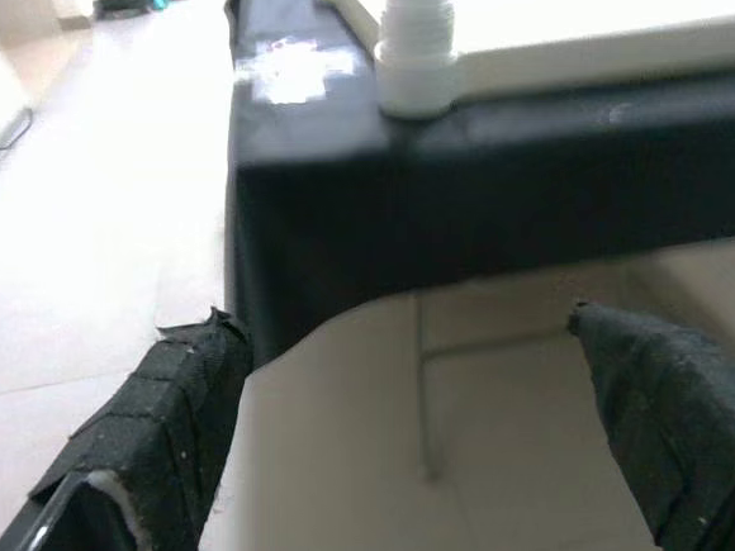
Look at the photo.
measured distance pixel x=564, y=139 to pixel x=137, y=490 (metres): 0.318
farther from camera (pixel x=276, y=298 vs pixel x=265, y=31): pixel x=265, y=31
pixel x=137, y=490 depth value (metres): 0.063
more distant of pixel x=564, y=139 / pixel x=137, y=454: pixel x=564, y=139
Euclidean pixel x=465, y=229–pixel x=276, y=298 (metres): 0.131
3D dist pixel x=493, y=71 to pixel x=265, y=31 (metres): 0.275
